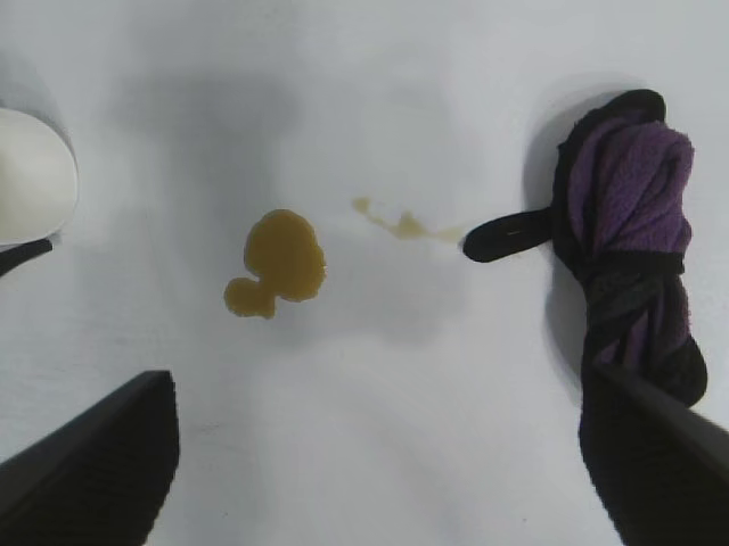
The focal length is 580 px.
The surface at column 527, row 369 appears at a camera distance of 27 centimetres.
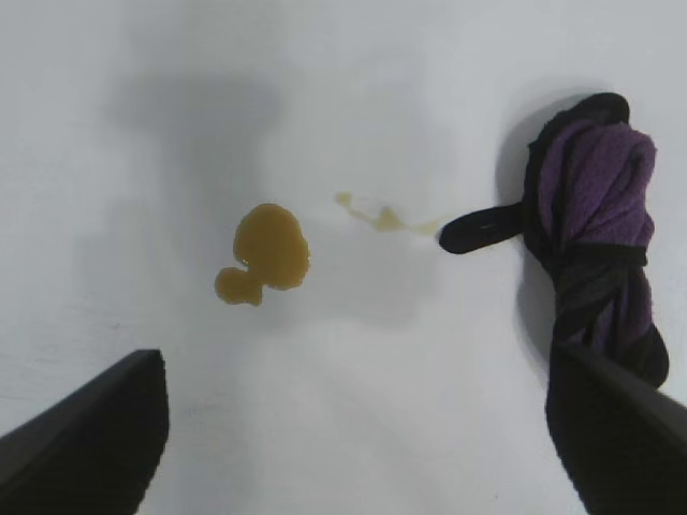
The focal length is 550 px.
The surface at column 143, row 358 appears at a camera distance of 11 centimetres.
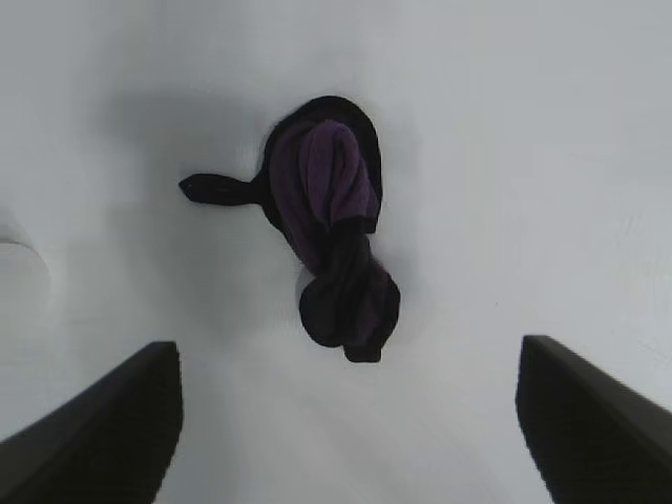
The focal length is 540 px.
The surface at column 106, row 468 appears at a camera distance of 9 centimetres.
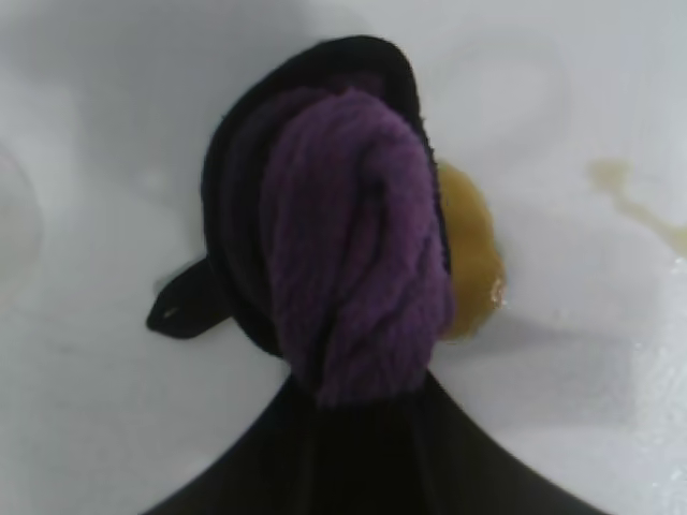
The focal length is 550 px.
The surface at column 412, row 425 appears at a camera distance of 9 centimetres.
